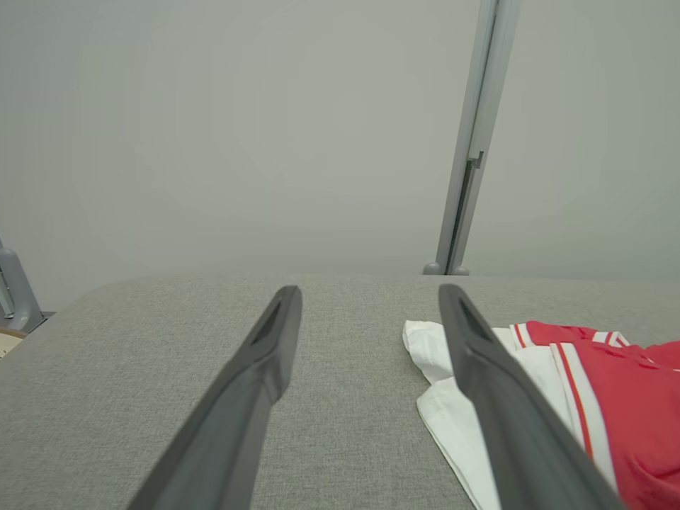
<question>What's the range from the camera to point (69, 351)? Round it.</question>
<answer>Measured from the camera, point (69, 351) is 34 cm away.</answer>
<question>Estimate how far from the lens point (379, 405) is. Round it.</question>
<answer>Point (379, 405) appears at a camera distance of 27 cm.</answer>
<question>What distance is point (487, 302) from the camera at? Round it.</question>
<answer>The range from the camera to point (487, 302) is 41 cm.</answer>
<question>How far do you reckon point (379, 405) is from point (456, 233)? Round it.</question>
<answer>The vector from point (379, 405) to point (456, 233) has a length of 60 cm.</answer>
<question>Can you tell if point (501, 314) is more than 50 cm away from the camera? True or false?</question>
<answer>false</answer>
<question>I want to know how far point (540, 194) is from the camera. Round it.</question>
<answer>Looking through the camera, point (540, 194) is about 72 cm away.</answer>
